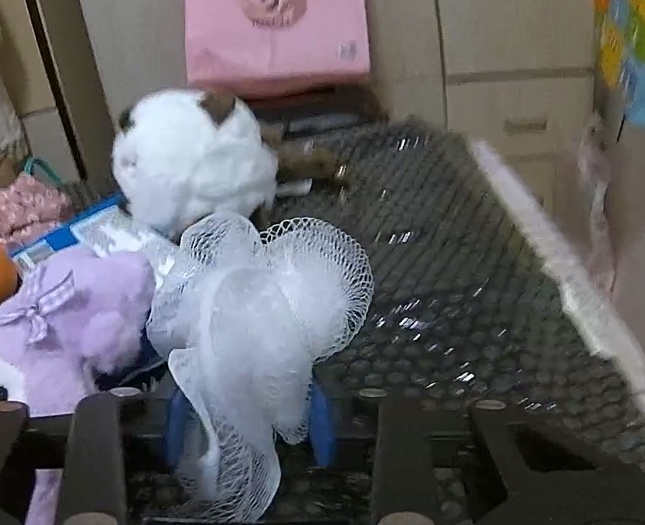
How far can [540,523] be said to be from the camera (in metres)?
0.056

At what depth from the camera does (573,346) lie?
181mm

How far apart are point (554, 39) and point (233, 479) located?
1.099 metres

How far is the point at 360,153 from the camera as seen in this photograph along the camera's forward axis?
1.078ft

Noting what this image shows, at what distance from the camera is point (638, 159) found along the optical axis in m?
0.873

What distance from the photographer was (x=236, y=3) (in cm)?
83.6

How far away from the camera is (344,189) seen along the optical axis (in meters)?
0.295

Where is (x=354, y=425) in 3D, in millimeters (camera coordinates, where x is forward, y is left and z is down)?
(99, -7, 31)

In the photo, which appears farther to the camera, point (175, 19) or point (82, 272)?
point (175, 19)

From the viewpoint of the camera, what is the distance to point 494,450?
3.01 inches

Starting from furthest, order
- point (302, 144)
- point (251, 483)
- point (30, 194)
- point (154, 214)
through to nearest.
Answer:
point (302, 144)
point (30, 194)
point (154, 214)
point (251, 483)

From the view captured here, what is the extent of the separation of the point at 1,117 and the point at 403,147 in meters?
1.163

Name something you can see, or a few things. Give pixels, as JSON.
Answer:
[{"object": "white mesh pouf", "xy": [255, 321]}]

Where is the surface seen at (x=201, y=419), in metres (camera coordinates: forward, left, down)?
(0.112, 0.026, 0.035)

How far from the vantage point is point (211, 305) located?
0.122m

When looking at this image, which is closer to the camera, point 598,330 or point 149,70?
point 598,330

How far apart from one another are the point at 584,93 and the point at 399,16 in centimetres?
44.0

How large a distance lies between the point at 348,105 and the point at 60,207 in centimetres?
66.4
